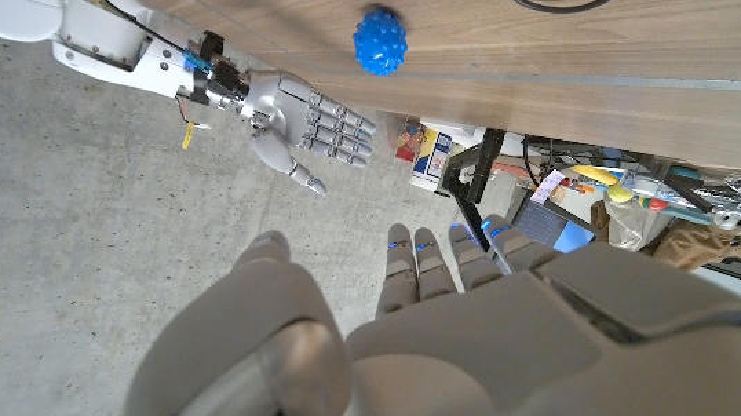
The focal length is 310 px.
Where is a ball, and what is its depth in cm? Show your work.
Location: (379, 39)
Opposite edges: (355, 46), (403, 40)
Apparent size = √((403 − 355)² + (46 − 40)²) = 48 px
Real size ≈ 5.2 cm
Depth = focal length × real size / apparent size = 310 × 5.2 / 48 = 33.6 cm
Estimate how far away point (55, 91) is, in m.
0.600
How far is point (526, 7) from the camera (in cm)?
24.0
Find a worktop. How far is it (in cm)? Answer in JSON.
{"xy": [707, 18], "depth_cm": 20.4}
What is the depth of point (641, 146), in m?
0.471
